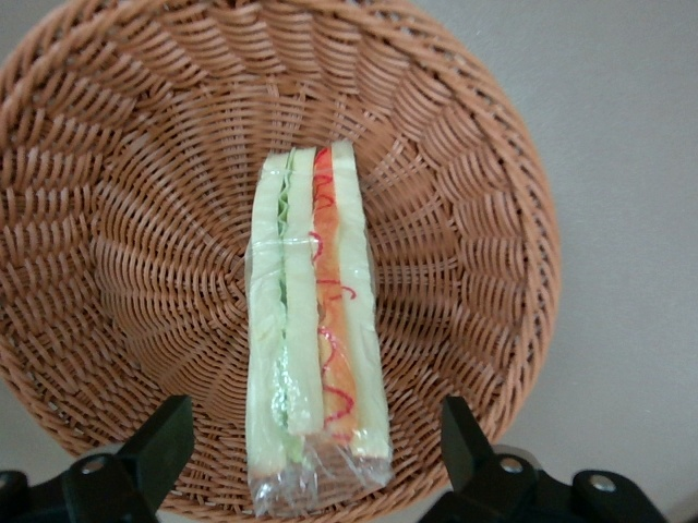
Prompt: how far to strafe and how far to raise or lower to aim at the small triangular white-bread sandwich seen at (314, 339)
Response: Left: 1 mm, up: 27 mm.

